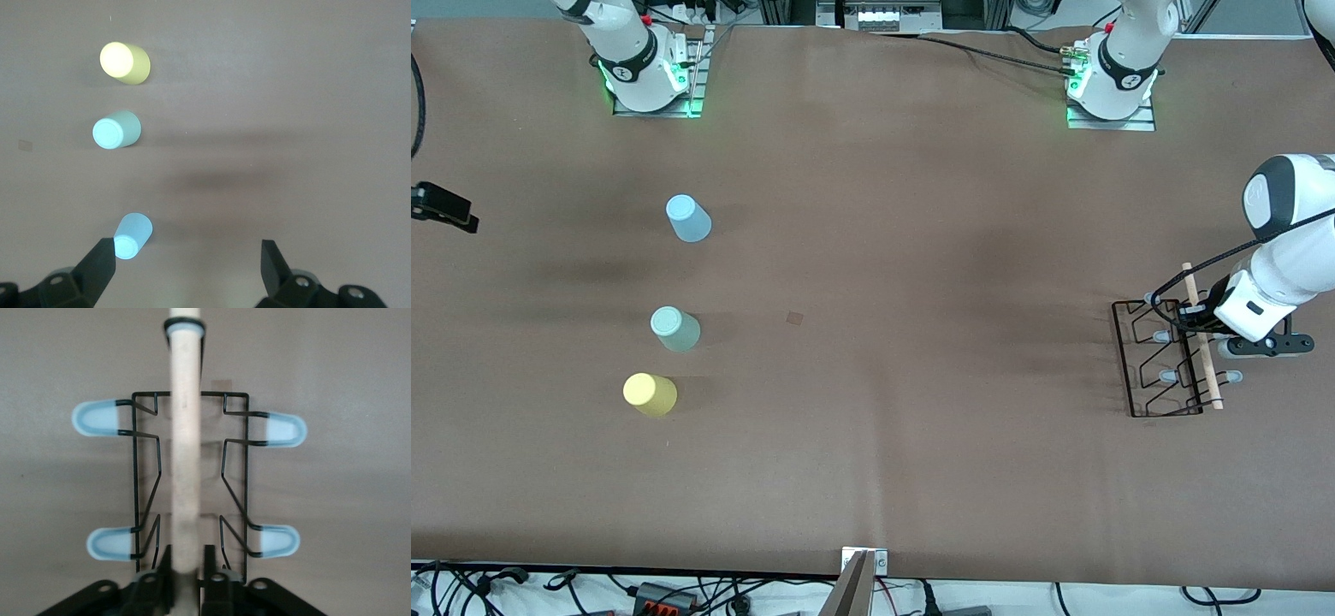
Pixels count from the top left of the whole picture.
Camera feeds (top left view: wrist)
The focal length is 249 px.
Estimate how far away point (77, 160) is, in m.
0.545
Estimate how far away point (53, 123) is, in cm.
52.6
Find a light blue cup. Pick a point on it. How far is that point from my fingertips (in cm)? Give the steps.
Where the fingertips would meet: pixel (190, 245), depth ≈ 16.4 cm
Light blue cup: pixel (132, 235), depth ≈ 50.4 cm
Ahead = object depth - fingertip depth = 50.4 - 16.4 = 34.0 cm
Right of the fingertips ≈ -14.1 cm
Down from the fingertips ≈ 10.5 cm
Total distance = √(ahead² + right² + down²) = √(34.0² + (-14.1)² + 10.5²) = 38.3 cm
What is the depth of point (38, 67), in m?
0.500
